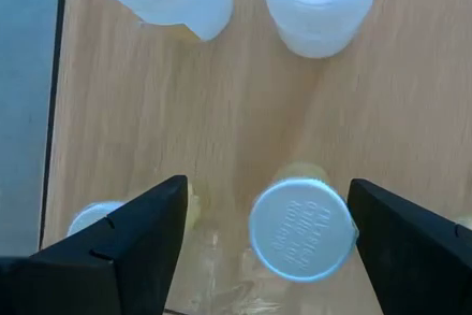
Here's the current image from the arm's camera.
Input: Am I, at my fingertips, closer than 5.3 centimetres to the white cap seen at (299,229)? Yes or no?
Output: Yes.
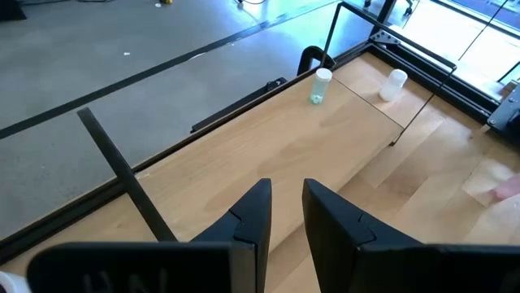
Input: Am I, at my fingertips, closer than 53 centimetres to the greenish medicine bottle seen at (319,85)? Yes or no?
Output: Yes.
